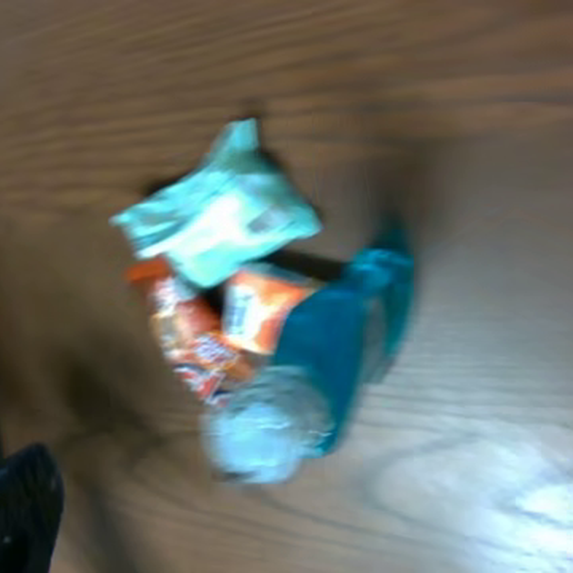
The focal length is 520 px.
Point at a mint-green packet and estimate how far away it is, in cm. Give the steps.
Position in the image: (218, 220)
Edge pixels: (146, 259), (283, 172)
Span in pixels = √((283 - 146)² + (259 - 172)²) = 162 px
Real span ≈ 10.4 cm
Depth = focal length × real span / span in pixels = 520 × 10.4 / 162 = 33.4 cm
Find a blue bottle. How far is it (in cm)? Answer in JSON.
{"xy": [277, 427], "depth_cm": 16.4}
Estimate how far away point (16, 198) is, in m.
0.418
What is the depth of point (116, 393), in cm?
42.3
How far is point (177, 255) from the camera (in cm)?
32.6
